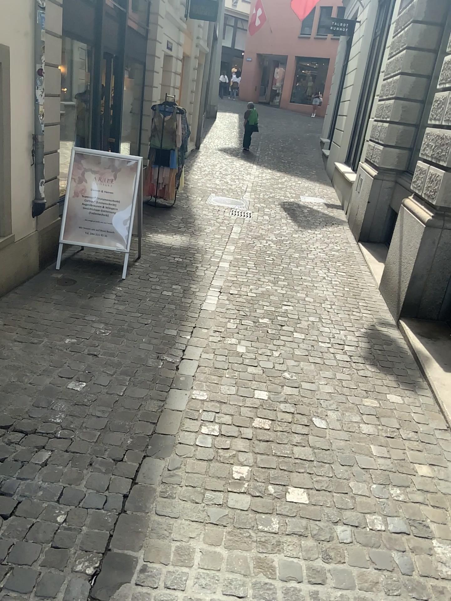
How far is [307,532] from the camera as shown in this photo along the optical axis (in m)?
2.05

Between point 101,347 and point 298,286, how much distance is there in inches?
90.8

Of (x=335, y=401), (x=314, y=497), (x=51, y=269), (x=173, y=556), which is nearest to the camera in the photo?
(x=173, y=556)

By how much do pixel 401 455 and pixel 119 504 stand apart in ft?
4.82

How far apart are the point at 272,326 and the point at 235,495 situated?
2.00m

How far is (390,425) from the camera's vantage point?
9.44 feet

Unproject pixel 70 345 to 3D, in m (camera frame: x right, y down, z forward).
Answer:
(-1.02, 0.34, 3.29)

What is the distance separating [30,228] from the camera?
13.6 feet

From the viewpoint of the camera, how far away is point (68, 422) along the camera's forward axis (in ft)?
8.24

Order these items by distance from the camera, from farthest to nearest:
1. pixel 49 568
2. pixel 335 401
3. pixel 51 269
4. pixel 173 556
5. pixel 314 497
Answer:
1. pixel 51 269
2. pixel 335 401
3. pixel 314 497
4. pixel 173 556
5. pixel 49 568

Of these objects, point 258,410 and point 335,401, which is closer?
point 258,410

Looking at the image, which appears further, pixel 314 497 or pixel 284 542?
pixel 314 497

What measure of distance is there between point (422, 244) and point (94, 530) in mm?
3440

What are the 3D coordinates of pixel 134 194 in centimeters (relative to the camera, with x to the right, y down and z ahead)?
(-87, -95, 477)

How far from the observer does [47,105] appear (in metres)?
4.12

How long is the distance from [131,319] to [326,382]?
5.04ft

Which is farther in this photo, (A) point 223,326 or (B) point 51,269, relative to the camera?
(B) point 51,269

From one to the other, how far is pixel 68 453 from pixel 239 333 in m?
1.84

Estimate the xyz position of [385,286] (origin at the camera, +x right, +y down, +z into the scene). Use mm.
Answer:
(1510, -71, 4691)

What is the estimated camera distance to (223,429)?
8.75 ft

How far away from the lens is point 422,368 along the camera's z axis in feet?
11.9

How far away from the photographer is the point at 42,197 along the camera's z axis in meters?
4.30

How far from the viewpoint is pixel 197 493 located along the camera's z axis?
219 cm
